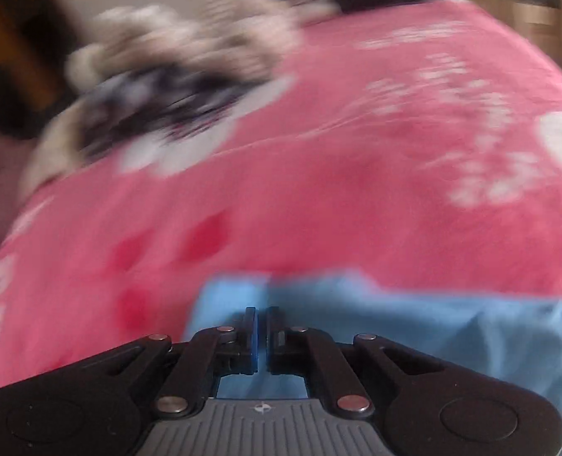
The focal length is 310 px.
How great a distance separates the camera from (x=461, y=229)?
15.1 centimetres

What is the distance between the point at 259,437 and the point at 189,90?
0.398m

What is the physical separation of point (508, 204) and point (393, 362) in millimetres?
137

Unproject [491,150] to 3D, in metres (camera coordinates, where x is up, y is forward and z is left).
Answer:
(0.054, 0.173, -0.144)

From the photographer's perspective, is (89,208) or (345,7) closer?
(89,208)

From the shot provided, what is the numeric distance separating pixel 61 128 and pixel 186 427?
58.1 centimetres

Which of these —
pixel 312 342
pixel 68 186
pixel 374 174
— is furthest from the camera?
pixel 68 186

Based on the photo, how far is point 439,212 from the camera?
0.163 m

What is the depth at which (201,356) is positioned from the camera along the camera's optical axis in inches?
2.93

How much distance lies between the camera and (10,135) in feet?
2.010

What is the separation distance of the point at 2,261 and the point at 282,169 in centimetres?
50.9

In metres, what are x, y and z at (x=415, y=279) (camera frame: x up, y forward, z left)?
(-0.025, 0.147, -0.069)

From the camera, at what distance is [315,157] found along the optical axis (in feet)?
0.779

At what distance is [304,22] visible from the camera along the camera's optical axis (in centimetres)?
49.4

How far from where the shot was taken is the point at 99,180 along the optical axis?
38.0 cm

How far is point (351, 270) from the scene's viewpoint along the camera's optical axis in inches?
6.52

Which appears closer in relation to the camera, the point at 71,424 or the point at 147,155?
the point at 71,424

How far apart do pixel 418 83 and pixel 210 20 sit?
29.2 centimetres

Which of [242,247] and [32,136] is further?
[32,136]

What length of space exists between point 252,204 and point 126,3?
1.799m

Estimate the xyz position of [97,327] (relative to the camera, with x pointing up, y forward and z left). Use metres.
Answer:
(-0.080, 0.212, 0.148)

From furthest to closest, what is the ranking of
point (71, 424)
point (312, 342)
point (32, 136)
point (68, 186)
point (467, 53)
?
point (32, 136) > point (68, 186) > point (467, 53) > point (312, 342) > point (71, 424)

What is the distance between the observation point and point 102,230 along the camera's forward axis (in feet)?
0.966
